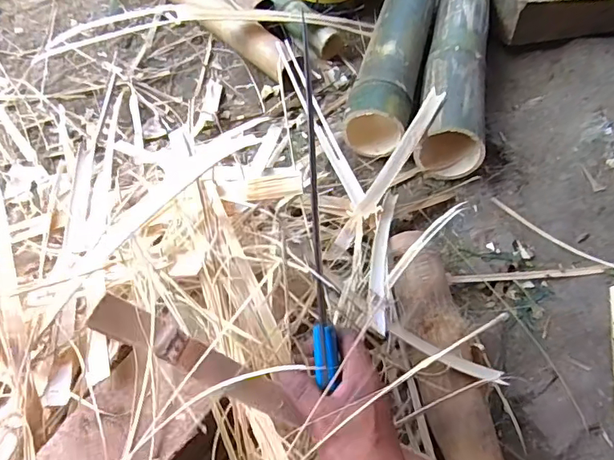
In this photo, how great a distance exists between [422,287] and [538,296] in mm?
250

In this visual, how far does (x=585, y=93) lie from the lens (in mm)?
1137

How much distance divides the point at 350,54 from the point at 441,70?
0.261 metres

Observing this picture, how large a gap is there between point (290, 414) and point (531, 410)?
44.4 cm

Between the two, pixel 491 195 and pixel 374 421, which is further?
pixel 491 195

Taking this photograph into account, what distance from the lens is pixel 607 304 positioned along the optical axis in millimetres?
798

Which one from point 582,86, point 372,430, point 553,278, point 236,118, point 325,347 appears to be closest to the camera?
point 372,430

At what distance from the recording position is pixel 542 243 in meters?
0.862

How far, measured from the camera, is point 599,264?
32.97 inches

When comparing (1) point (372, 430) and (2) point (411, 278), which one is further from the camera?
(2) point (411, 278)

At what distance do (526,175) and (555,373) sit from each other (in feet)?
1.315

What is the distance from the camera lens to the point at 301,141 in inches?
37.03

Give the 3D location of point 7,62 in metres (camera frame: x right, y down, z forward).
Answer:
(-0.590, -0.329, 0.972)

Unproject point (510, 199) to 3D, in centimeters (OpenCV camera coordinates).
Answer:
(38.1, -5.7, 91.0)

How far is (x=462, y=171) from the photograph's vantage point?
0.872 metres

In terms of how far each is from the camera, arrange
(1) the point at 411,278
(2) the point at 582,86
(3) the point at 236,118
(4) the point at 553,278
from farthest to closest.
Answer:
1. (2) the point at 582,86
2. (3) the point at 236,118
3. (4) the point at 553,278
4. (1) the point at 411,278

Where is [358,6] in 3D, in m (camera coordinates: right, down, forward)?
(0.129, -0.554, 1.214)

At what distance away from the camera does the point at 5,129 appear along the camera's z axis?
2.756 feet

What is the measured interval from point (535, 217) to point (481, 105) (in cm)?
23.4

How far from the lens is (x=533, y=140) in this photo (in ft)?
3.341

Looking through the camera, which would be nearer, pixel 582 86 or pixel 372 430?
pixel 372 430

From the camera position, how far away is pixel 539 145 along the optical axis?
101.0 centimetres

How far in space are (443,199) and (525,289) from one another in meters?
0.204
